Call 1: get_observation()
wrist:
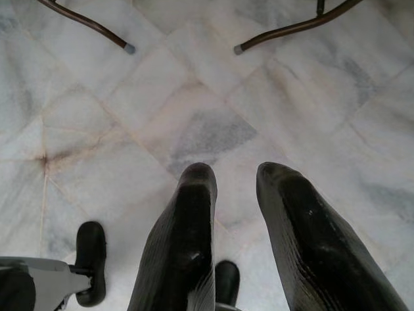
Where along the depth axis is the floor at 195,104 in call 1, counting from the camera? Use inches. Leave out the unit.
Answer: 30.4
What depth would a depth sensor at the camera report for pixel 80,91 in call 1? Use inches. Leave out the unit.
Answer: 31.8
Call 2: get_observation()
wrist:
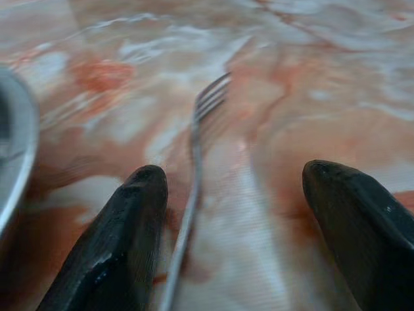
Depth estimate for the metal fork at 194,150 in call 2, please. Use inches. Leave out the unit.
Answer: 5.6
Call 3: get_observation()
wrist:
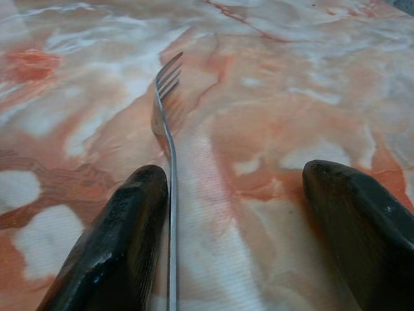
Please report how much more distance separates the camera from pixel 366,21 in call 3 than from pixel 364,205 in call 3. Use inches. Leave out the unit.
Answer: 7.5
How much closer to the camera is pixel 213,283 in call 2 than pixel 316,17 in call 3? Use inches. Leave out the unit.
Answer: 6.4
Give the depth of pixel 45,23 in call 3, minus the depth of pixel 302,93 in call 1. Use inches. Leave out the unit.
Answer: -21.2
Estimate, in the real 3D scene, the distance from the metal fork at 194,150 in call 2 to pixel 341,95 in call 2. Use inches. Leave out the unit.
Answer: 4.2
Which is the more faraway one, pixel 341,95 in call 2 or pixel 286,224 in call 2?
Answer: pixel 341,95 in call 2
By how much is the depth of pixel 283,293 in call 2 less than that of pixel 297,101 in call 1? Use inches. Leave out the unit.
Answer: 26.3
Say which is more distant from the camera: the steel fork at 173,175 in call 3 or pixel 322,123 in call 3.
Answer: pixel 322,123 in call 3
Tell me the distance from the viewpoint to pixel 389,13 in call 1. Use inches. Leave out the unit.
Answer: 34.3
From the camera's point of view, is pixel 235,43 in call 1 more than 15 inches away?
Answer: yep
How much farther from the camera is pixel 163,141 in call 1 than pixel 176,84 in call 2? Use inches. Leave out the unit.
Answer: 22.2
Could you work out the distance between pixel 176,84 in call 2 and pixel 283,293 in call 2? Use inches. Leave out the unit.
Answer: 5.6
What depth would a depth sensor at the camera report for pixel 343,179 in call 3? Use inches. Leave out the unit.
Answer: 3.1
